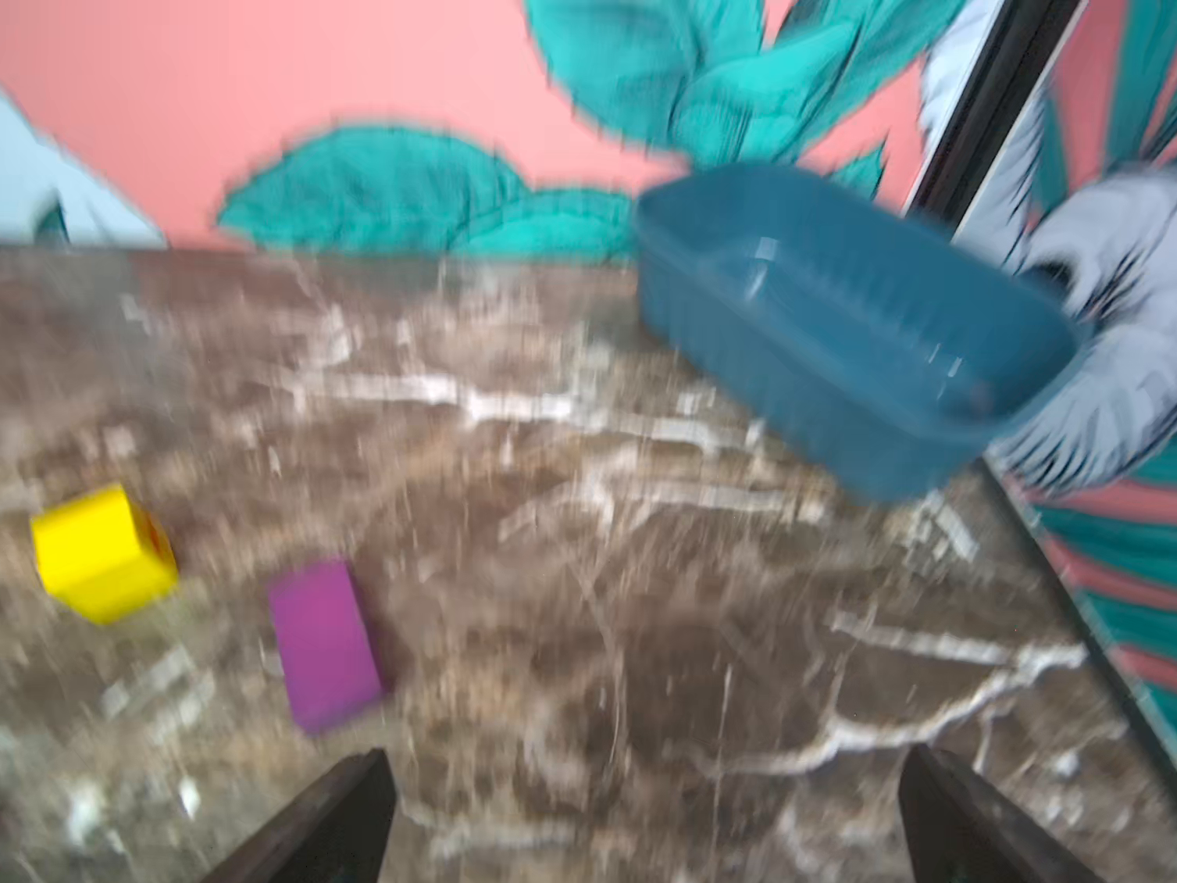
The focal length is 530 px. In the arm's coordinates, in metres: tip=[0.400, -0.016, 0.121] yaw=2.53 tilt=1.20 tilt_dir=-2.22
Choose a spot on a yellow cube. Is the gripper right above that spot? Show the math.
Yellow cube: pixel (103, 552)
Where the gripper would land: (607, 878)
Offset right in the picture: about -0.195 m
Offset up in the picture: about 0.085 m
Picture right, in the arm's axes = (cos(yaw), sin(yaw)) = (cos(2.53), sin(2.53)) = (-0.819, 0.574)
Picture up, in the arm's axes = (-sin(yaw), cos(yaw)) = (-0.574, -0.819)
Move = offset right * picture right + offset up * picture up = -0.195 * (-0.819, 0.574) + 0.085 * (-0.574, -0.819) = (0.111, -0.182) m
Goal = tip + move = (0.400, -0.016) + (0.111, -0.182) = (0.511, -0.198) m
Length of the move = sqrt(0.111^2 + (-0.182)^2) = 0.213 m
Lined up (within 0.02 m)? 0.213 >= 0.02, so no
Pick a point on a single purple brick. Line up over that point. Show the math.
Single purple brick: pixel (329, 642)
Where the gripper would land: (607, 878)
Offset right in the picture: about -0.110 m
Offset up in the picture: about 0.065 m
Picture right, in the arm's axes = (cos(yaw), sin(yaw)) = (cos(2.53), sin(2.53)) = (-0.819, 0.574)
Picture up, in the arm's axes = (-sin(yaw), cos(yaw)) = (-0.574, -0.819)
Move = offset right * picture right + offset up * picture up = -0.110 * (-0.819, 0.574) + 0.065 * (-0.574, -0.819) = (0.053, -0.116) m
Goal = tip + move = (0.400, -0.016) + (0.053, -0.116) = (0.453, -0.132) m
Length of the move = sqrt(0.053^2 + (-0.116)^2) = 0.128 m
Lined up already (within 0.02 m)? 0.128 >= 0.02, so no
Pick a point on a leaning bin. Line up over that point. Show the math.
Leaning bin: pixel (747, 380)
Where the gripper would land: (607, 878)
Offset right in the picture: about 0.066 m
Offset up in the picture: about 0.212 m
Picture right, in the arm's axes = (cos(yaw), sin(yaw)) = (cos(2.53), sin(2.53)) = (-0.819, 0.574)
Picture up, in the arm's axes = (-sin(yaw), cos(yaw)) = (-0.574, -0.819)
Move = offset right * picture right + offset up * picture up = 0.066 * (-0.819, 0.574) + 0.212 * (-0.574, -0.819) = (-0.176, -0.136) m
Goal = tip + move = (0.400, -0.016) + (-0.176, -0.136) = (0.224, -0.152) m
Length of the move = sqrt((-0.176)^2 + (-0.136)^2) = 0.222 m
Lined up already (within 0.02 m)? 0.222 >= 0.02, so no
